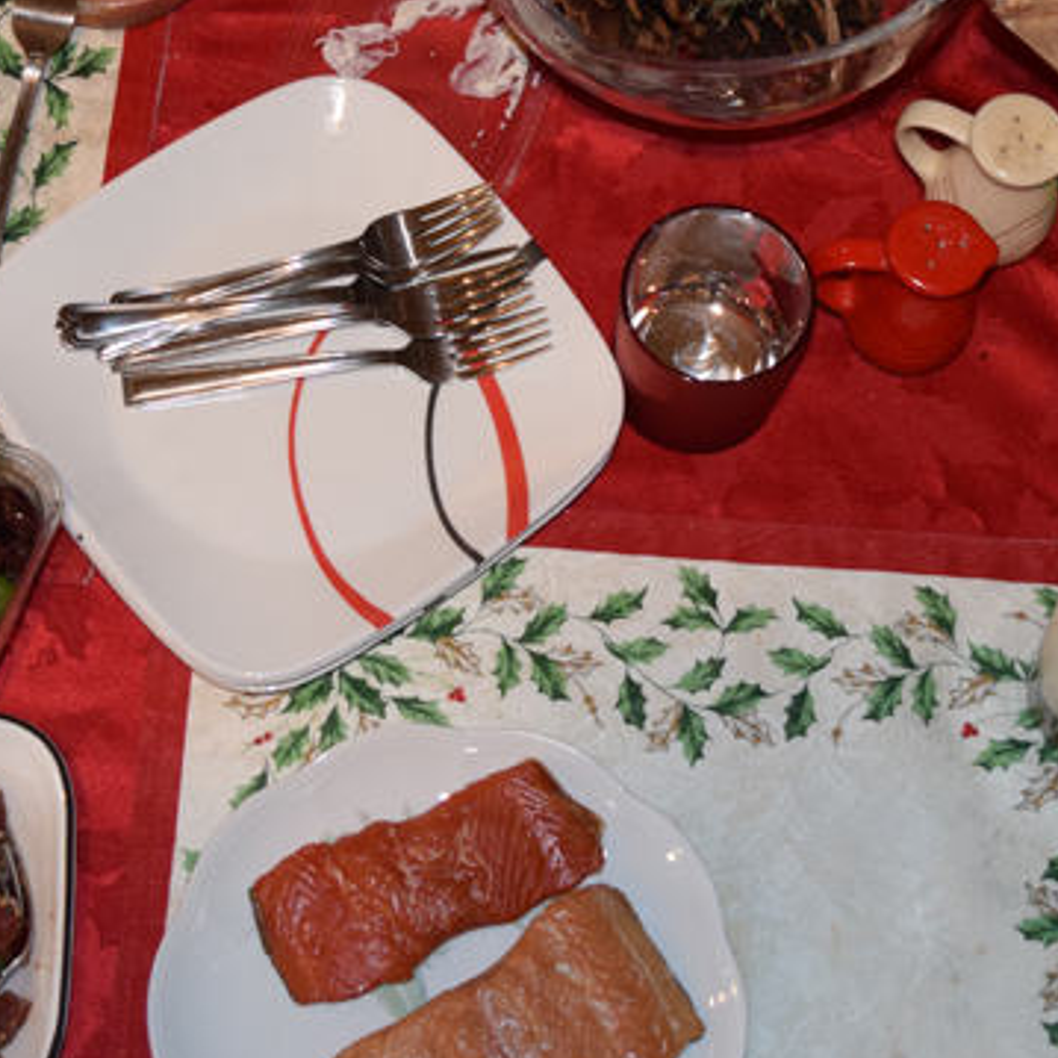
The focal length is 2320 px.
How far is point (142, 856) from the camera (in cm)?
98.5
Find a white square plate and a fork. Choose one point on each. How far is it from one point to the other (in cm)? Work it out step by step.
White square plate: pixel (284, 458), depth: about 103.7 cm
Fork: pixel (313, 310), depth: about 105.2 cm
Offset in the image plane: about 6.5 cm
Depth offset = 105.2 - 103.7 = 1.5 cm
Straight-line distance = sqrt(offset in the image plane^2 + depth offset^2) = sqrt(6.5^2 + 1.5^2) = 6.7 cm
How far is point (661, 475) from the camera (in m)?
1.053
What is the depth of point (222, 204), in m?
1.064
